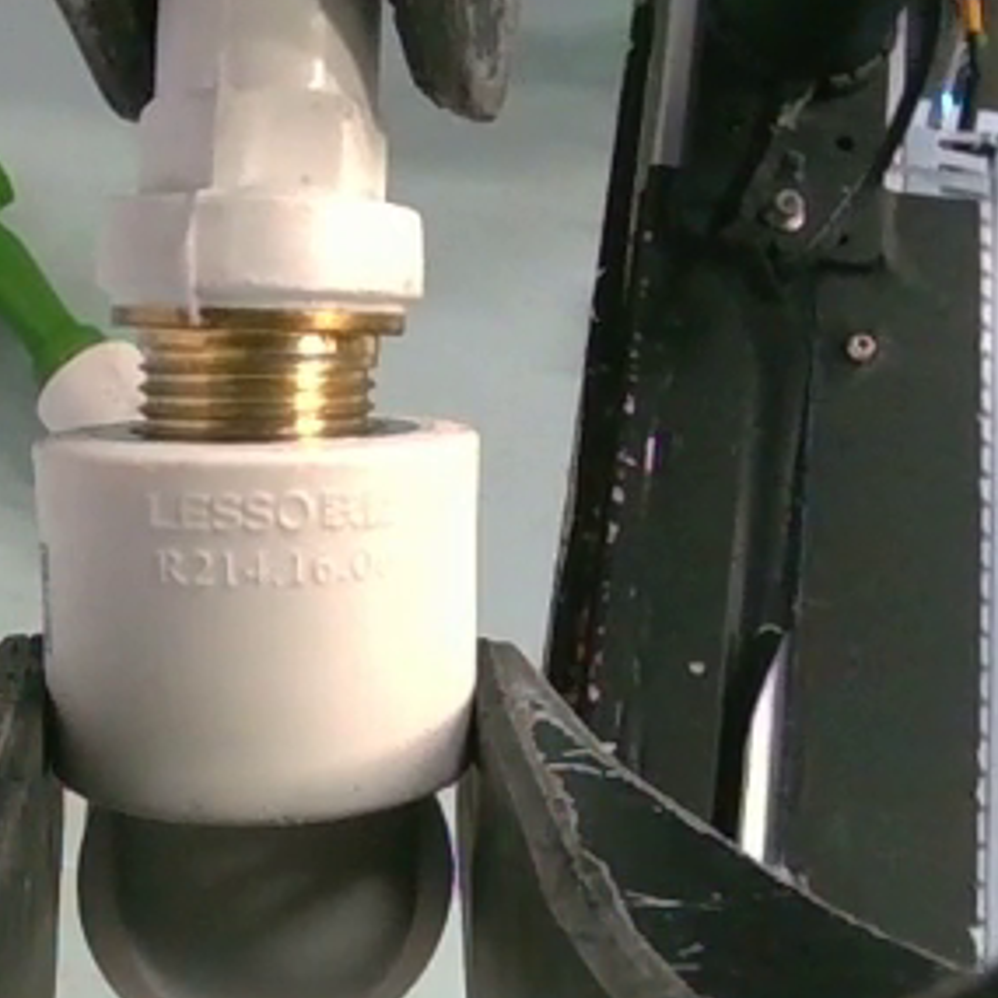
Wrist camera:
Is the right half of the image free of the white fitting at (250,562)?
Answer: yes
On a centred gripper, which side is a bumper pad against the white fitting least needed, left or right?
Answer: right
